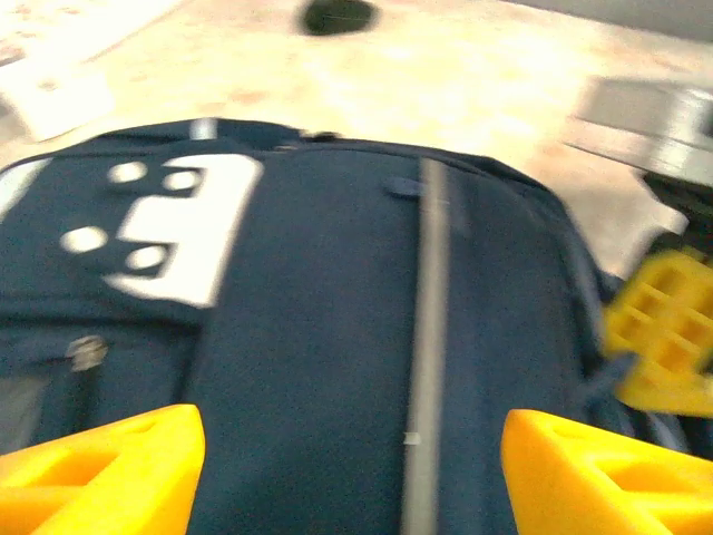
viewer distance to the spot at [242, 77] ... 19.5 inches
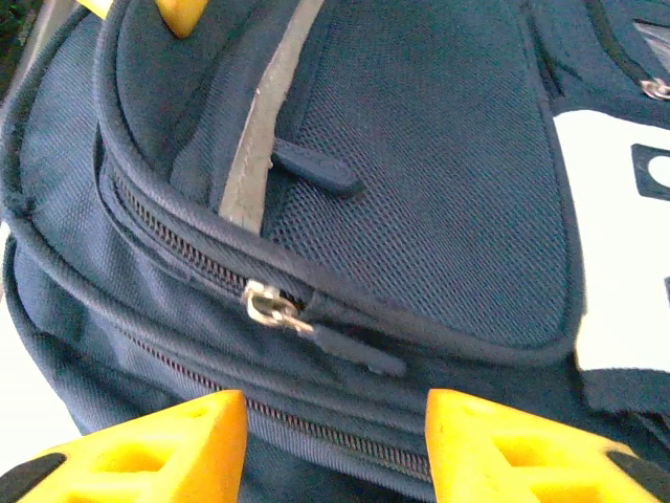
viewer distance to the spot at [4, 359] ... 8.2 inches
